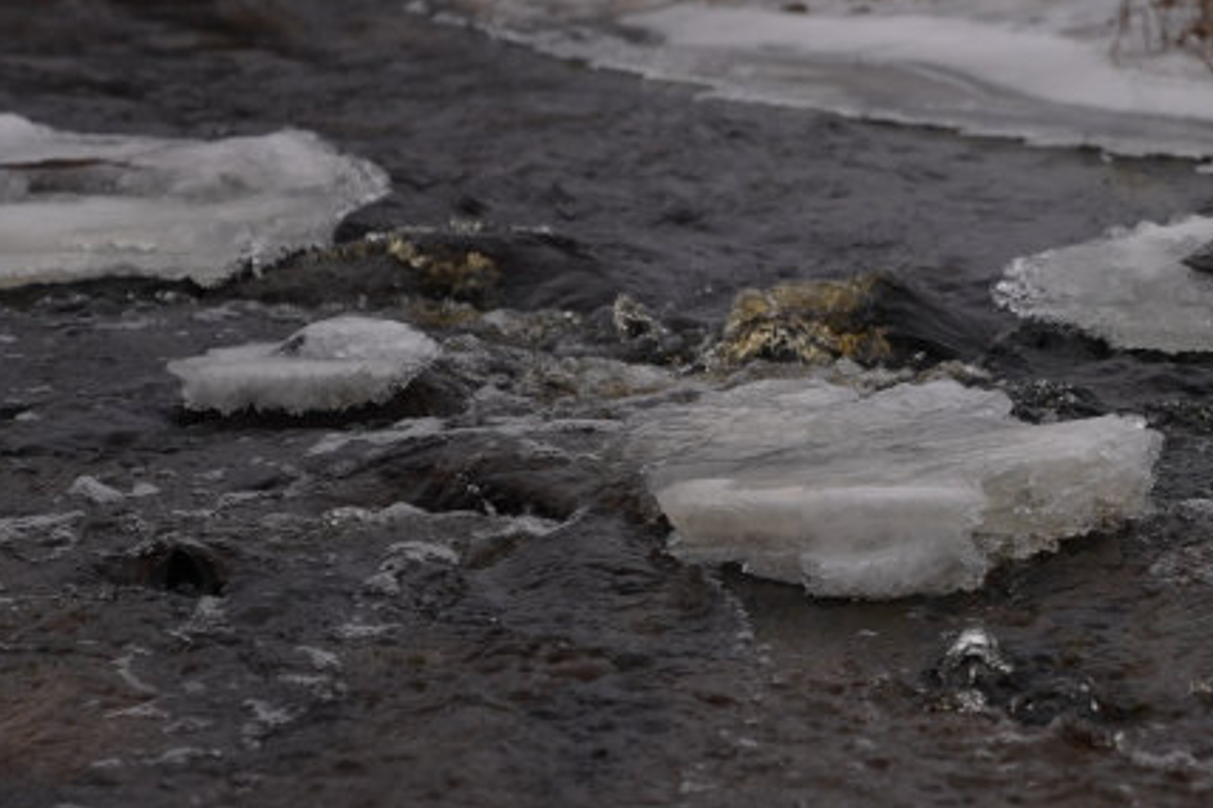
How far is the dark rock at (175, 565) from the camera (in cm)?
399.4
